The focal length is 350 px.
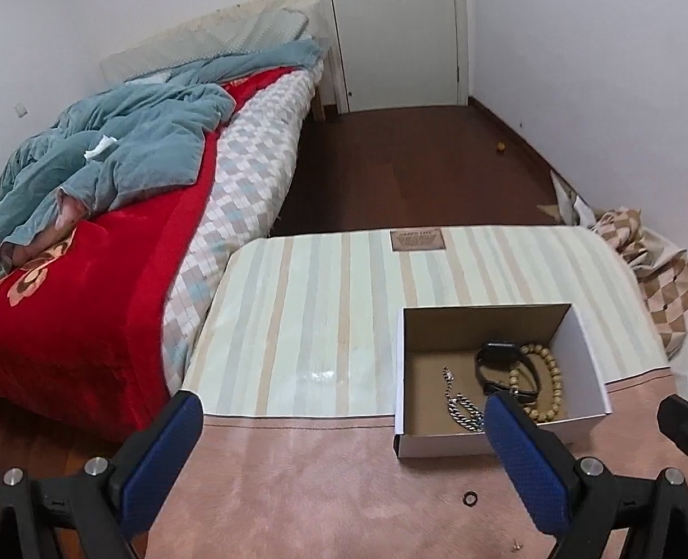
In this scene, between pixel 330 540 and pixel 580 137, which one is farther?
pixel 580 137

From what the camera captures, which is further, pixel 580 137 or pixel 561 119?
pixel 561 119

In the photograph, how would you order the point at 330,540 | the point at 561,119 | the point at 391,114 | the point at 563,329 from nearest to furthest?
the point at 330,540 < the point at 563,329 < the point at 561,119 < the point at 391,114

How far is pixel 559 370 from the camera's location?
300mm

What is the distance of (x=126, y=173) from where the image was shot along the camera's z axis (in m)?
0.593

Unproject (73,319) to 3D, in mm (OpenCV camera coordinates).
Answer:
(-395, 54, 385)

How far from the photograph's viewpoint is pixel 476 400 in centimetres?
30.6

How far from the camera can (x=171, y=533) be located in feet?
0.765

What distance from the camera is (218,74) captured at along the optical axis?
5.028 feet

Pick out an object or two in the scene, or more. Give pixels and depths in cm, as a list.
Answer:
- red blanket (75, 276): 43.2 cm
- white cardboard box (575, 372): 27.0 cm
- earring (516, 546): 19.9 cm

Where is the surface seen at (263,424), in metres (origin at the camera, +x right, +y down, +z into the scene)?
(-0.081, 0.145, 0.318)

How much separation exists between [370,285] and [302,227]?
0.927m

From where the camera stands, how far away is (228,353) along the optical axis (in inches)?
15.10

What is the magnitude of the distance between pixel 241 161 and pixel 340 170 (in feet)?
3.212

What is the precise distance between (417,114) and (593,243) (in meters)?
1.993

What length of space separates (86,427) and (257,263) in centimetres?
49.9

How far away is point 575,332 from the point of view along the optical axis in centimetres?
27.5

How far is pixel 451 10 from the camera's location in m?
1.677
